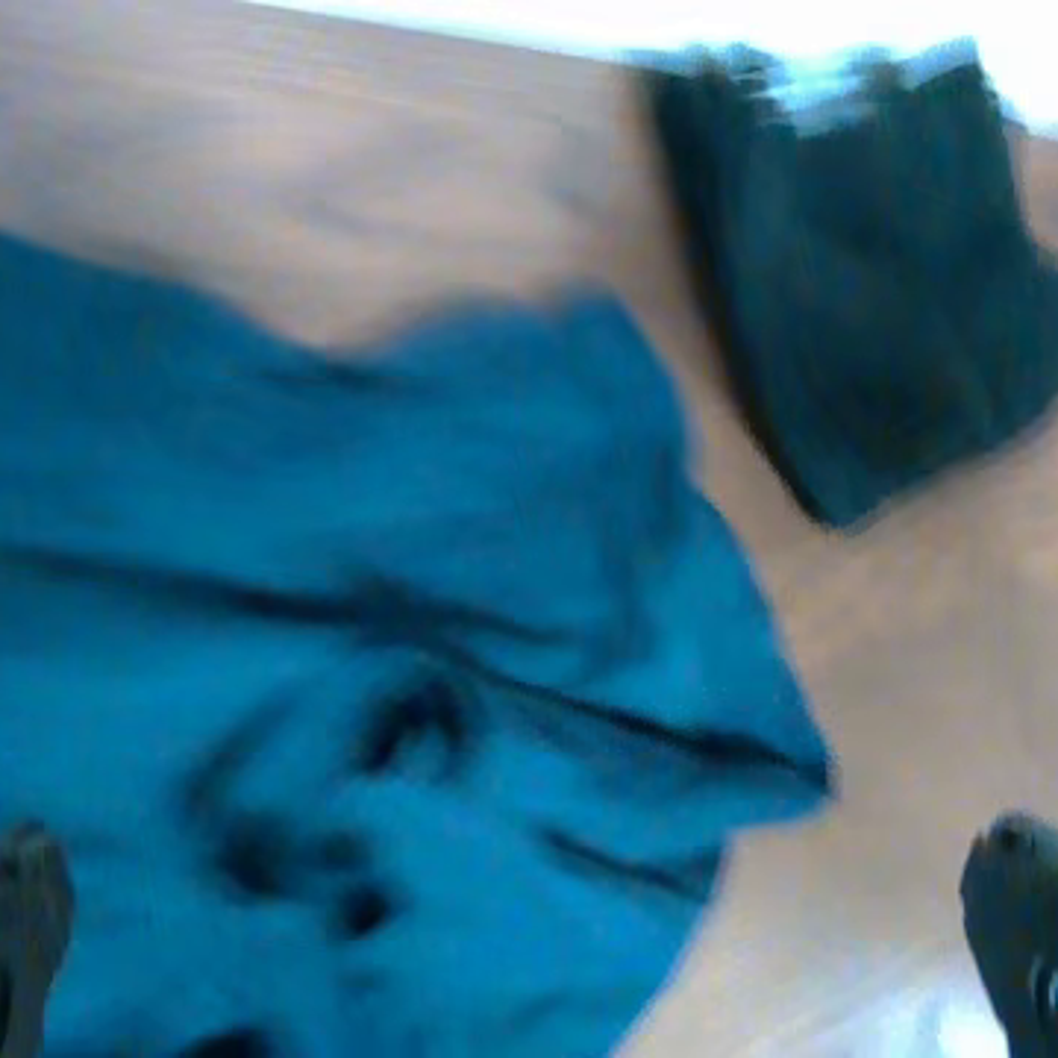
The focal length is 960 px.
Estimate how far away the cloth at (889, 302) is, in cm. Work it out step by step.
True span ≈ 22.9 cm
Edges: (793, 81), (959, 464)
Apparent span = √((959 - 793)² + (464 - 81)²) = 417 px
Depth = focal length · true span / apparent span = 960 · 22.9 / 417 = 52.7 cm
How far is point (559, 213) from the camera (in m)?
0.465
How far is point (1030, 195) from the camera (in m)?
0.711
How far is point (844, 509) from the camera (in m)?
0.492
